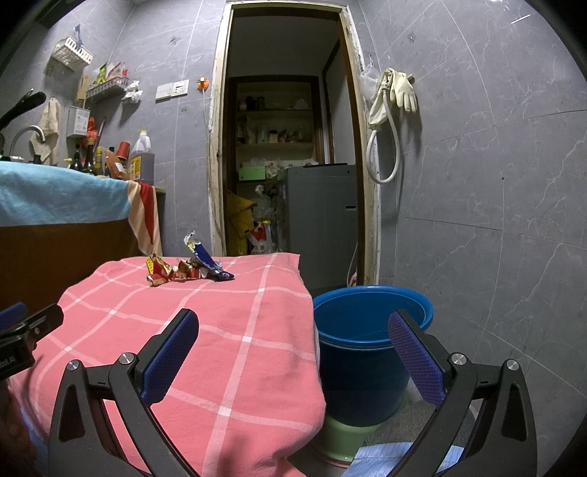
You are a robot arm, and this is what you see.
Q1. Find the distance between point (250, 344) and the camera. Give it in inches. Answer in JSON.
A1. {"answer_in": 9.0}

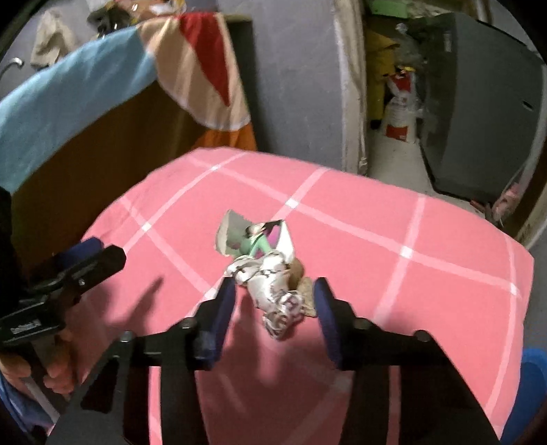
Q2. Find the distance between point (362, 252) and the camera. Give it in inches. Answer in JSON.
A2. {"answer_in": 5.7}

